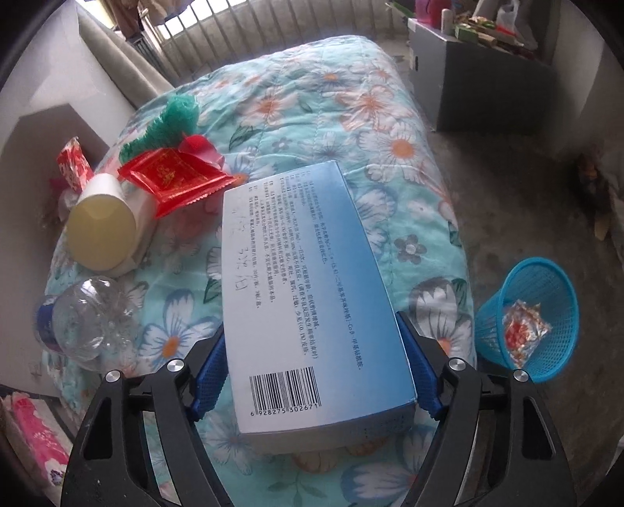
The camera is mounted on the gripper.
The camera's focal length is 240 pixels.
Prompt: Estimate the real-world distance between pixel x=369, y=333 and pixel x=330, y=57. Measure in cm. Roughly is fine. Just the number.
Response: 34

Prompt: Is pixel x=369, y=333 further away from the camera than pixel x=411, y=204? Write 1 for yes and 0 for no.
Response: 0

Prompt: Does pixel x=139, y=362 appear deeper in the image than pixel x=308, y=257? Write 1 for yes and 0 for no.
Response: 1

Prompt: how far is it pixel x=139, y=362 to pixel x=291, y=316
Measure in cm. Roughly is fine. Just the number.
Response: 16

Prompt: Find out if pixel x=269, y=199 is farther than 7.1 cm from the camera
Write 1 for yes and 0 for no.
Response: 1

